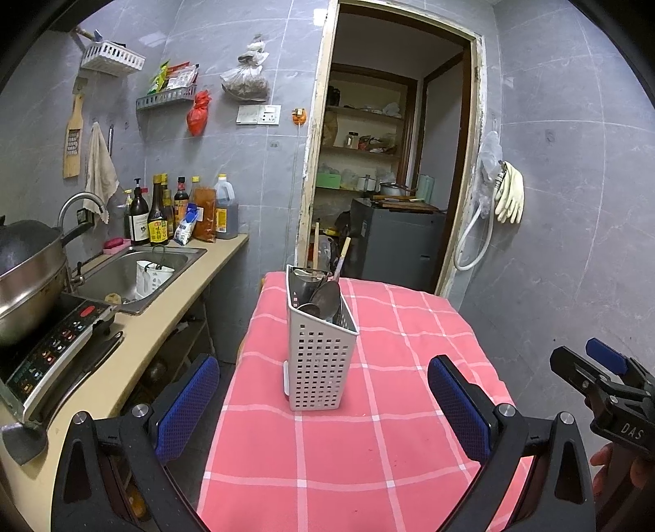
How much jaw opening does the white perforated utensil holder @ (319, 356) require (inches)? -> Roughly 2.8 in.
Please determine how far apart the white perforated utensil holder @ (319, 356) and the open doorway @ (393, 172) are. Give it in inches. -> Roughly 87.1 in.
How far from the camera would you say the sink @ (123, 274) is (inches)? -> Roughly 27.7 in.
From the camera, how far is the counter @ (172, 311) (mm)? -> Roughly 463 mm.
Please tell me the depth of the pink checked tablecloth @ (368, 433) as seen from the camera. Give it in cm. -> Roughly 29.0 cm.
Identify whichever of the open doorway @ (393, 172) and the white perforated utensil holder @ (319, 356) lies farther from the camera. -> The open doorway.
